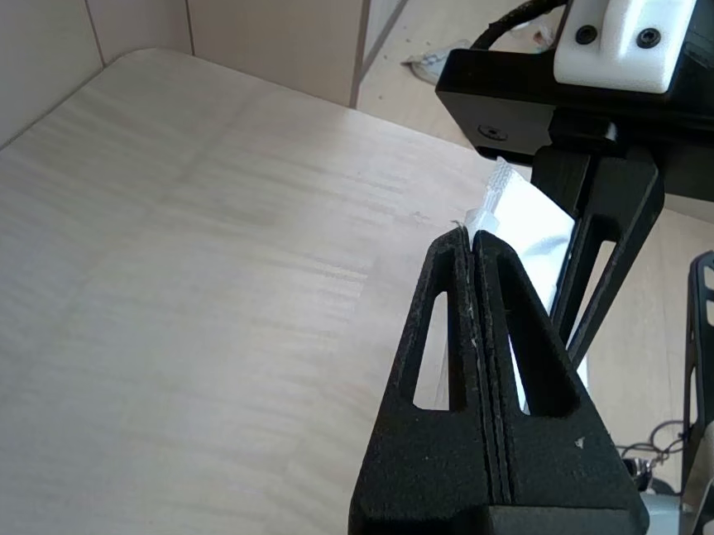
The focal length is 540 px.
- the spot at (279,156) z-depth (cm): 35.6
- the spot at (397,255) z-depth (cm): 31.9
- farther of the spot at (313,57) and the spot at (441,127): spot at (441,127)
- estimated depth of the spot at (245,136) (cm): 36.4
